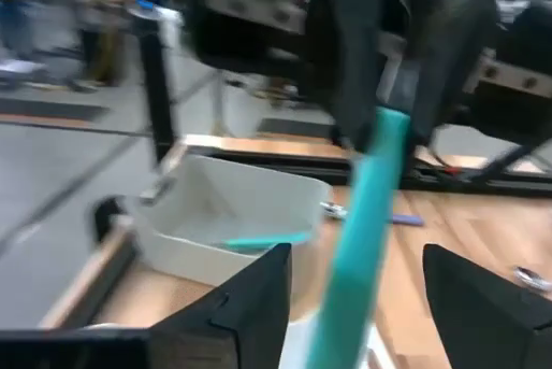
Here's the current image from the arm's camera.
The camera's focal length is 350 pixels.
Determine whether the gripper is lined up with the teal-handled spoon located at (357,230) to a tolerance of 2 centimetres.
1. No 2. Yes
2.
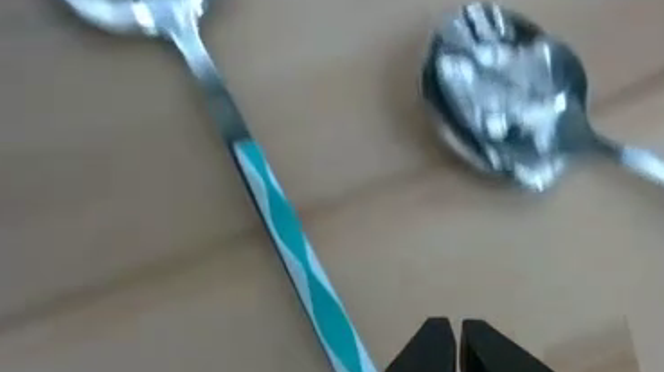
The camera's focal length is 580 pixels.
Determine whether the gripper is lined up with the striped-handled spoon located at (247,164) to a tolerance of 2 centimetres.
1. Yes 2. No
2.
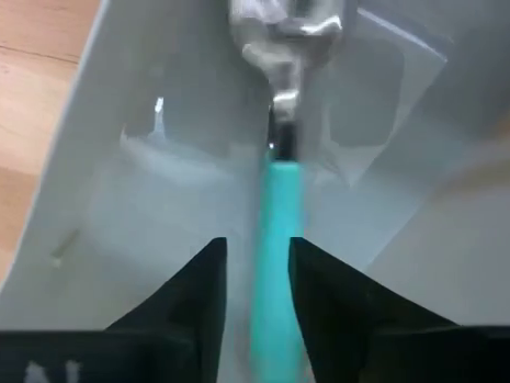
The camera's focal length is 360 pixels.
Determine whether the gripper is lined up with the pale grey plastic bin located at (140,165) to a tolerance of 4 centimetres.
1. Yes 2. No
2.
